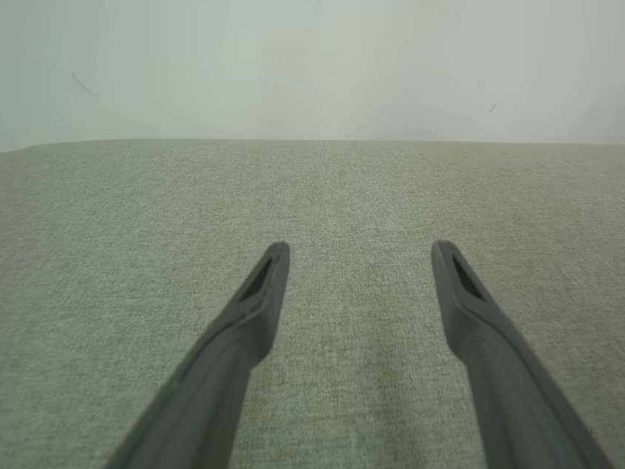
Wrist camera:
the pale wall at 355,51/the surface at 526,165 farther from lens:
The pale wall at 355,51.
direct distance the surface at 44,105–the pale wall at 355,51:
41 cm.
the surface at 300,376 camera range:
14 cm.
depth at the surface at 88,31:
45 cm.
